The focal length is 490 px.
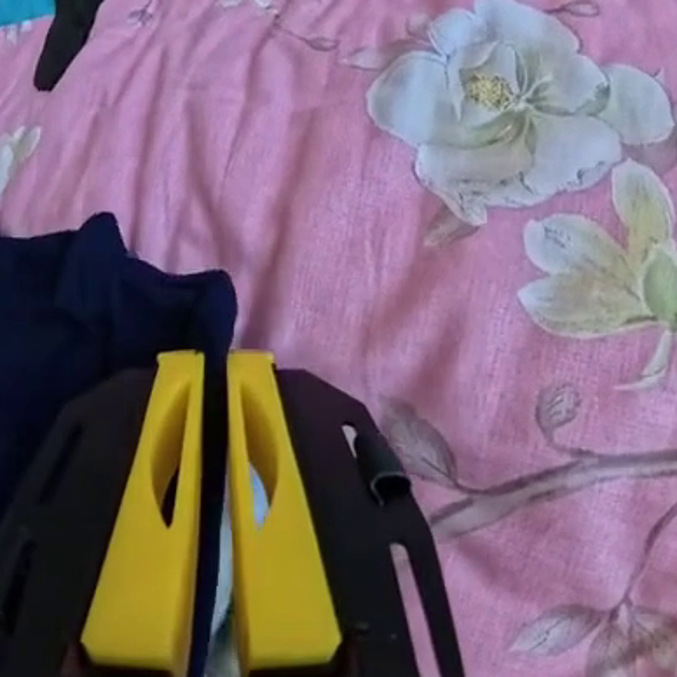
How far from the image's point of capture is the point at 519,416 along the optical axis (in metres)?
0.159

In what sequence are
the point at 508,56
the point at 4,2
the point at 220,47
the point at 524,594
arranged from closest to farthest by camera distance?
1. the point at 524,594
2. the point at 508,56
3. the point at 220,47
4. the point at 4,2

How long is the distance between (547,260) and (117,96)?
0.248 metres

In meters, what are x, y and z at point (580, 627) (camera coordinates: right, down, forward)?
(0.085, 0.091, 0.138)

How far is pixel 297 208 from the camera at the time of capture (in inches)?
7.82

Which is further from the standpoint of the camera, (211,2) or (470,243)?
(211,2)

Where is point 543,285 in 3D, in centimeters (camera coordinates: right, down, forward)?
(7.1, -1.8, 16.4)

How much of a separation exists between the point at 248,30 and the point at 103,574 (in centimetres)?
27.3

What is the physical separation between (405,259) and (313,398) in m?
0.095

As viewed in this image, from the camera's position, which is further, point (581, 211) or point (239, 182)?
point (239, 182)

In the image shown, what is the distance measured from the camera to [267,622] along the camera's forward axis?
0.199ft

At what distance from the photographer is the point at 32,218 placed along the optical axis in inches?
10.08

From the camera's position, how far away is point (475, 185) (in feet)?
0.581

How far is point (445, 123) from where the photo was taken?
0.608ft

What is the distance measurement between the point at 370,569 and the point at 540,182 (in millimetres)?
151

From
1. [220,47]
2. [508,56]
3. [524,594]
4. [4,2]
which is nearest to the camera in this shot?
[524,594]

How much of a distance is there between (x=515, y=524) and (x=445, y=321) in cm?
7.2

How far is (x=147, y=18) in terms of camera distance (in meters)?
0.275

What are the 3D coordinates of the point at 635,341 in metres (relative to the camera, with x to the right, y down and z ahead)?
(0.099, 0.000, 0.150)

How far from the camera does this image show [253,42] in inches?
9.15

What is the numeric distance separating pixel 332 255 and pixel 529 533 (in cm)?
12.2

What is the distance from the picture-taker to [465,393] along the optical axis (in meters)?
0.166
